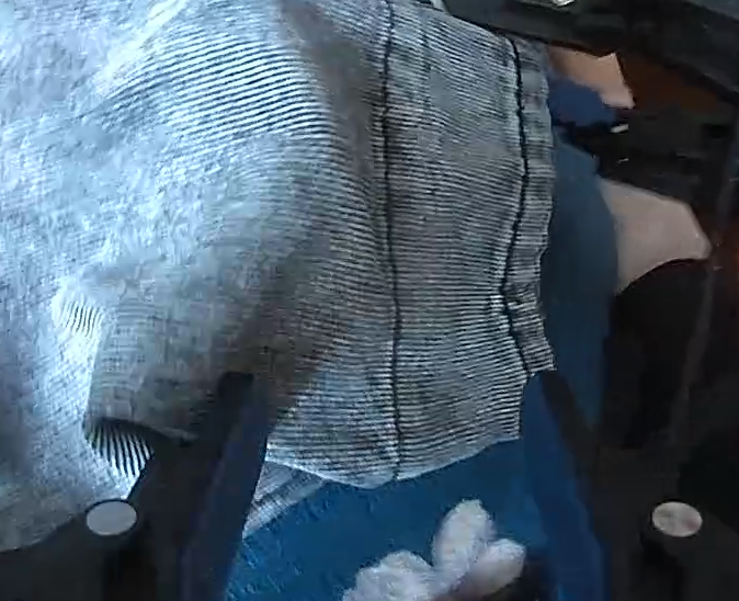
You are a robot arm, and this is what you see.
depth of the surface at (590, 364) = 10.4 inches.
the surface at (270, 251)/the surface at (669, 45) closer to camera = The surface at (270, 251).
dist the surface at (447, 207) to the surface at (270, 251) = 2.0 inches.
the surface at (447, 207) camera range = 6.4 inches.
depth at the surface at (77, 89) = 5.2 inches.
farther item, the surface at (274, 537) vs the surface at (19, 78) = The surface at (274, 537).
